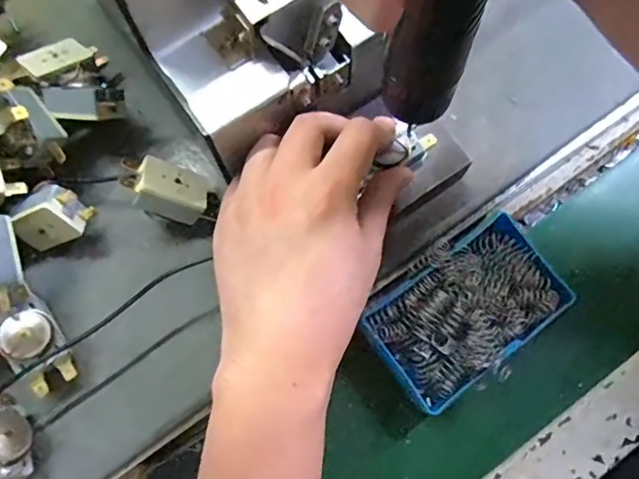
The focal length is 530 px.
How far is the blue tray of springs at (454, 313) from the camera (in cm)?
32.7
